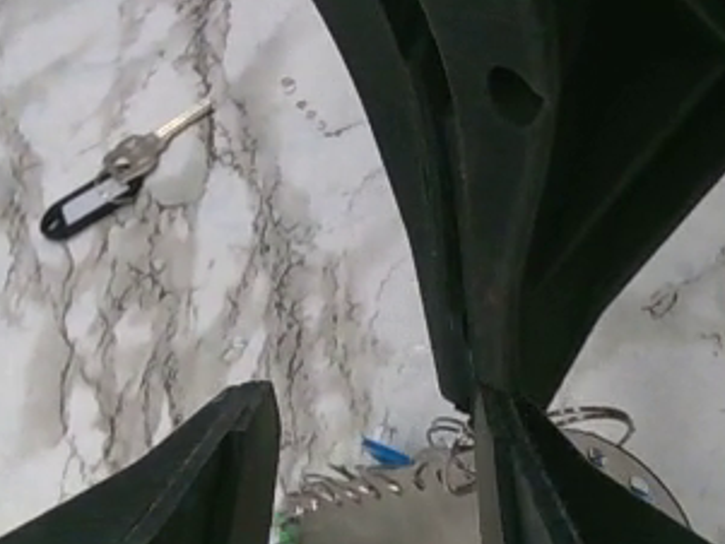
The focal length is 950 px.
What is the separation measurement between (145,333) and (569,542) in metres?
0.296

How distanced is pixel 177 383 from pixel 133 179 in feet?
0.329

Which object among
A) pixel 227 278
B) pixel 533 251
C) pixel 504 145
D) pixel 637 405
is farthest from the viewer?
pixel 227 278

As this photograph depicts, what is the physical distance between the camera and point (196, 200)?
1.278ft

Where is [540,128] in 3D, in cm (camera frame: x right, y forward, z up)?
(2.4, 12.6, 1.9)

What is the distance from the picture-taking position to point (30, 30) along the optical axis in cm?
48.0

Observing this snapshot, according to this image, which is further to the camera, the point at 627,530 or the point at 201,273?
the point at 201,273

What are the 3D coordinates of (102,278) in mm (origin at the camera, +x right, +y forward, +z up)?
(-104, 385, -3)

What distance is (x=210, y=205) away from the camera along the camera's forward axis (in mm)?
387

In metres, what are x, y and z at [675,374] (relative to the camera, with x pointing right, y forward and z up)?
(0.099, 0.293, -0.032)

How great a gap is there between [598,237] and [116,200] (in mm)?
274

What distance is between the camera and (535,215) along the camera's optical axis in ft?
0.462

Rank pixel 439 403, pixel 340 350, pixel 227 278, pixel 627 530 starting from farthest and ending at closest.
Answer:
pixel 227 278, pixel 340 350, pixel 439 403, pixel 627 530

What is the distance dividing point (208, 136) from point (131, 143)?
3.6cm

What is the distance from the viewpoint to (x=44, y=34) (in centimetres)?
47.4

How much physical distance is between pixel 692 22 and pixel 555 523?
0.273 feet

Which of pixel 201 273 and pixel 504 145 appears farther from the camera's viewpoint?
pixel 201 273

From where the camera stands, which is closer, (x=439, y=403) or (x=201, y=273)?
(x=439, y=403)

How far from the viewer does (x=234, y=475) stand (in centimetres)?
12.7

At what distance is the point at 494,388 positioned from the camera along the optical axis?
0.167m

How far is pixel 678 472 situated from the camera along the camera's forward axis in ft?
0.913

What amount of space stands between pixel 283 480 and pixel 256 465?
0.593 ft

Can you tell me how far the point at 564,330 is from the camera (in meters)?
0.173
